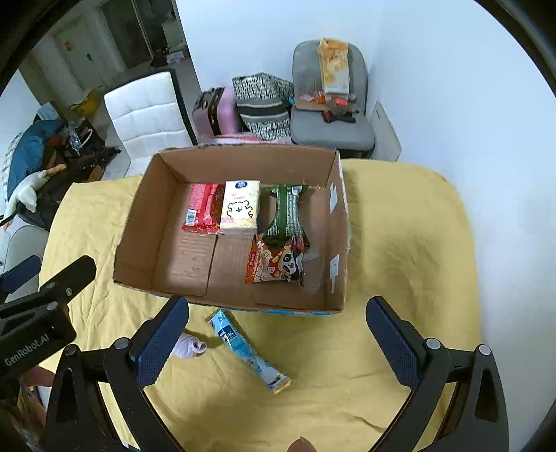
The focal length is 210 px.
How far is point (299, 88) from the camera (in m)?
0.927
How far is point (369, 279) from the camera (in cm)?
33.0
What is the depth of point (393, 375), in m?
0.260
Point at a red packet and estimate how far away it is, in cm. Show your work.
Pixel: (202, 209)
Edges: (201, 233), (205, 183)
Span in the image = sqrt((205 - 201)^2 + (233 - 183)^2) = 50 px
True span ≈ 9.3 cm
Distance from the camera = focal length * true span / span in the image = 210 * 9.3 / 50 = 39.1 cm
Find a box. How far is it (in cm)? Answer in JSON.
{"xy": [146, 223], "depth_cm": 33.3}
